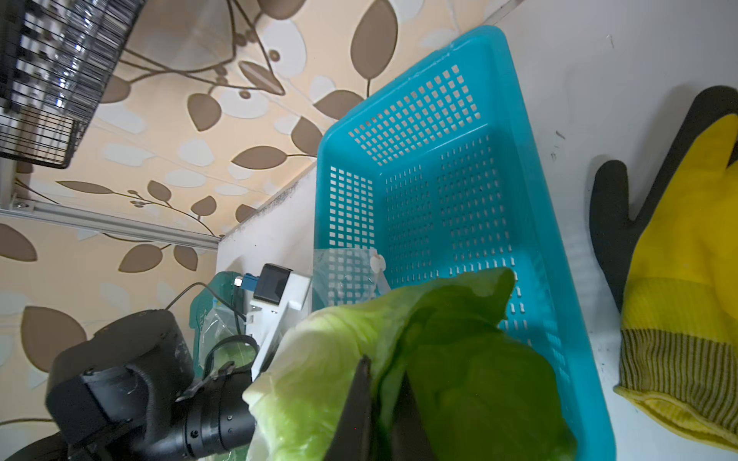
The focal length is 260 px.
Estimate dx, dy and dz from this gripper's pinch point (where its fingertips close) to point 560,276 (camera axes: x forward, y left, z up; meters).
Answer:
(0.077, -0.123, 0.019)

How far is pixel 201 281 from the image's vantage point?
809 millimetres

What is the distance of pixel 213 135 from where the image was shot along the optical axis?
49.8cm

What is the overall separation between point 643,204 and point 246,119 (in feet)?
1.835

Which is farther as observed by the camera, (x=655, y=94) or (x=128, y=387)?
(x=655, y=94)

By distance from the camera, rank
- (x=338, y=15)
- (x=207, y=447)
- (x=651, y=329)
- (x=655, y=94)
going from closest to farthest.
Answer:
(x=651, y=329)
(x=207, y=447)
(x=655, y=94)
(x=338, y=15)

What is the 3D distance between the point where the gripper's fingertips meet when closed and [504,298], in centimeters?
5.6

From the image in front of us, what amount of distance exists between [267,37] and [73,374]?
0.407 meters

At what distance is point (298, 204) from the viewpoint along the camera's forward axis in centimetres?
58.2

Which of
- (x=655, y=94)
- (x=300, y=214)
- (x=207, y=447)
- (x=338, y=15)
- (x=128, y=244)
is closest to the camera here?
(x=207, y=447)

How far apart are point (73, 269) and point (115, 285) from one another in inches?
3.29

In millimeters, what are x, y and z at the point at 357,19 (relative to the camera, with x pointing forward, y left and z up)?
(380, 27, 285)

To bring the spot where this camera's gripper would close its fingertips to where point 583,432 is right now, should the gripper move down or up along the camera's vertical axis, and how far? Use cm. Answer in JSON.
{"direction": "down", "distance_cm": 6.3}

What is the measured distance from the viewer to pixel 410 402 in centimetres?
6.7

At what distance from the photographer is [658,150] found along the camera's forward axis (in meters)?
0.232

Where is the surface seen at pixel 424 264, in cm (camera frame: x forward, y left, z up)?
(35.1, -6.7, -4.9)

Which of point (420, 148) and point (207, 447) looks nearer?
point (207, 447)

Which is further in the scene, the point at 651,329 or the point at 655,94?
the point at 655,94

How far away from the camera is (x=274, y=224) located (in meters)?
0.628

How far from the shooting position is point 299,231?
1.822ft

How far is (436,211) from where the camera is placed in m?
0.356

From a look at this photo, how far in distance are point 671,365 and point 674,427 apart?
0.134 feet

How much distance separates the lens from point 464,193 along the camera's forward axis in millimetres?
336

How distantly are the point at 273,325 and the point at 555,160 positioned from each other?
337mm

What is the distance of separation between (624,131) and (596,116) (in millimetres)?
28

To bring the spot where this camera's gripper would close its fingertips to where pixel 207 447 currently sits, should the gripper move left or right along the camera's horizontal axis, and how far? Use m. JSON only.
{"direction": "left", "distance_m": 0.145}

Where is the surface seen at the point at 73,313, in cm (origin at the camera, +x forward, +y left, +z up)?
(59.6, 69.7, -19.0)
